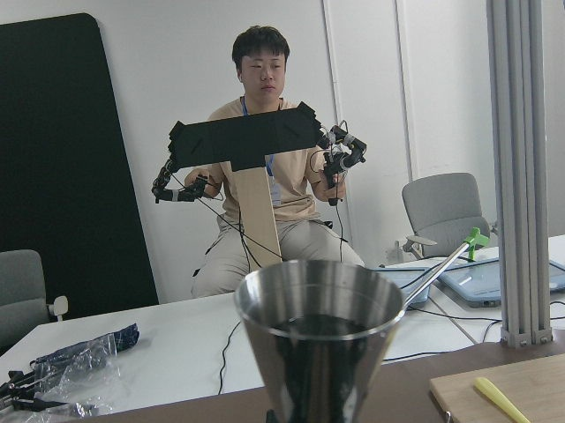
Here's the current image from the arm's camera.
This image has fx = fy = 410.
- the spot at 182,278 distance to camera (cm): 254
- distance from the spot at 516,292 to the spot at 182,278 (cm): 218
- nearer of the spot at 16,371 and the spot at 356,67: spot at 16,371
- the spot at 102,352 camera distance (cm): 94
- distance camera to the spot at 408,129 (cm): 252
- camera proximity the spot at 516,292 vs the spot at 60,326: spot at 516,292
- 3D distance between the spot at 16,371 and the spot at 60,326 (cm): 36
